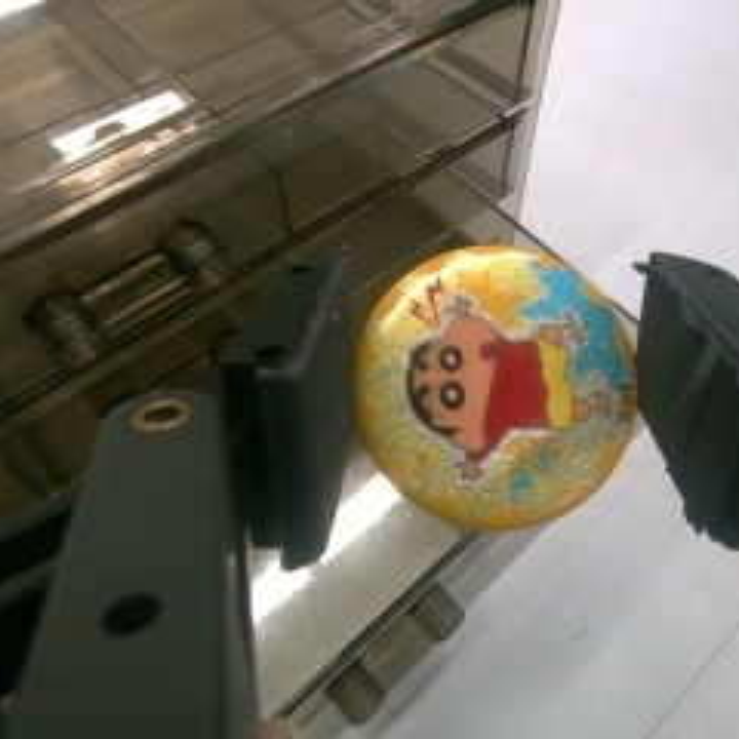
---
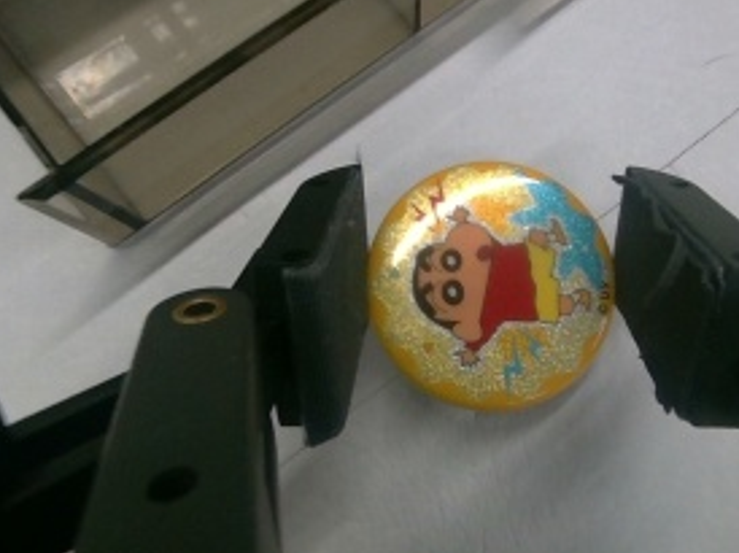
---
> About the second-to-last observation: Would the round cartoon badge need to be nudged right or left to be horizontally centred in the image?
Left
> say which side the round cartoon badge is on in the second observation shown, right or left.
Right
